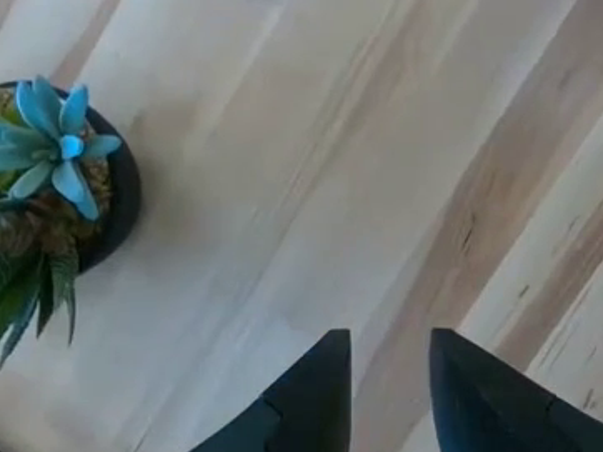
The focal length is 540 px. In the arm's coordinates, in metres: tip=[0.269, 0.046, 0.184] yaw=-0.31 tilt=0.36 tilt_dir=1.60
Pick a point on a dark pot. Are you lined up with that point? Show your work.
Dark pot: at (127, 195)
Where the gripper would land: (410, 293)
Error right in the image ≈ -0.148 m
Error up in the image ≈ 0.052 m
Image right, in the arm's axes = (cos(yaw), sin(yaw)) = (cos(-0.31), sin(-0.31)) = (0.952, -0.305)
Image up, in the arm's axes = (-sin(yaw), cos(yaw)) = (0.305, 0.952)
Move = error right · image right + error up · image up = -0.148 · (0.952, -0.305) + 0.052 · (0.305, 0.952) = (-0.125, 0.095) m
New position = tip + move = (0.269, 0.046) + (-0.125, 0.095) = (0.144, 0.141) m
Length of the move = √((-0.125)² + 0.095²) = 0.157 m
Lined up (within 0.02 m)? 0.157 ≥ 0.02, so no
